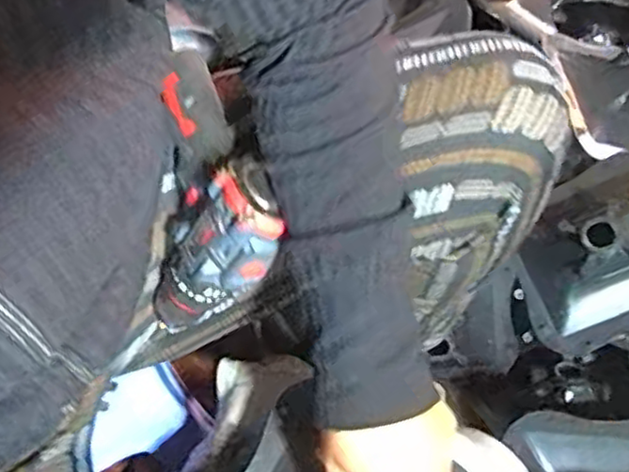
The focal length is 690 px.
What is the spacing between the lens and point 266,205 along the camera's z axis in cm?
41.9

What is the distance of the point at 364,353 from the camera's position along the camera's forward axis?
1.324ft

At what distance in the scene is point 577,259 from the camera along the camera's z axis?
72.7cm

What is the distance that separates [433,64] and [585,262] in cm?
35.2

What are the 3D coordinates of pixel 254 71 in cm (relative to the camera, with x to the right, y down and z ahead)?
(-3.6, -9.6, 40.8)

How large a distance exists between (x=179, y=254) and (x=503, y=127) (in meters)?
0.229

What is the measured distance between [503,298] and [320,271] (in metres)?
0.448

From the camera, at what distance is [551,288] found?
759 mm

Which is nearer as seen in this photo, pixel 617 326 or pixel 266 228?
pixel 266 228

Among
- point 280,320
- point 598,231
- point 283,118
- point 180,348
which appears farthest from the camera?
point 280,320

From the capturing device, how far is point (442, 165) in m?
0.461

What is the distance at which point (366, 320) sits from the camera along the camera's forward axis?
40.5 cm

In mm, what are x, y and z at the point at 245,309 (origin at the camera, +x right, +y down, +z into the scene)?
(-55, 58, 543)

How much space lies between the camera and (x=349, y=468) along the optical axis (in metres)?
0.408

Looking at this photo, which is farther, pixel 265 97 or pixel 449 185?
pixel 449 185

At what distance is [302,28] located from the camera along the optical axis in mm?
388

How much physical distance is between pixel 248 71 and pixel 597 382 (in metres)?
0.561

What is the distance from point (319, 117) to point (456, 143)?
0.349ft

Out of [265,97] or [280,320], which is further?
[280,320]

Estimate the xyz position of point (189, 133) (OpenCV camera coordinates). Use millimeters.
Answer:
(-84, -68, 462)

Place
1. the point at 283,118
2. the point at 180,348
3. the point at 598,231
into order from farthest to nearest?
the point at 598,231
the point at 180,348
the point at 283,118

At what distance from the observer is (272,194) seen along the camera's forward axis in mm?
425

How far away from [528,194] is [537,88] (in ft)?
0.234
